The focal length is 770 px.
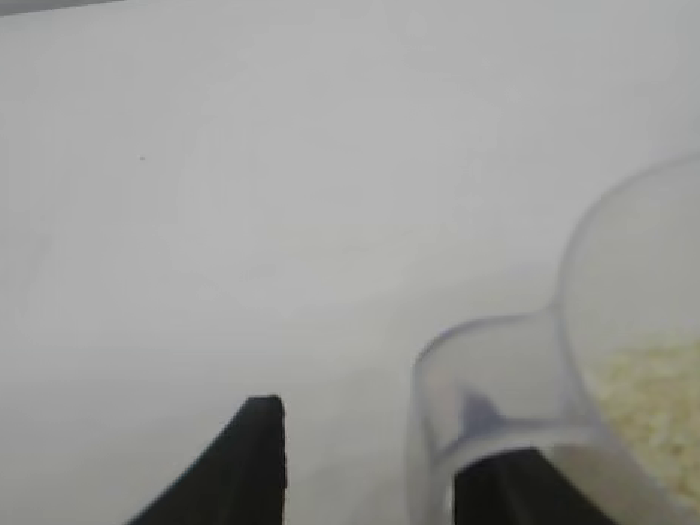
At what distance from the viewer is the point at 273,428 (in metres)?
0.11

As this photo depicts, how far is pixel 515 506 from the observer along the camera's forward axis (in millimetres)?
88

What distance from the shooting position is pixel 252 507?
0.308 feet

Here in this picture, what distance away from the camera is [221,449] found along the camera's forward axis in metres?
0.10

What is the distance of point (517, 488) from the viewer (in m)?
0.09

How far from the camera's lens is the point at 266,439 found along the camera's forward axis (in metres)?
0.10
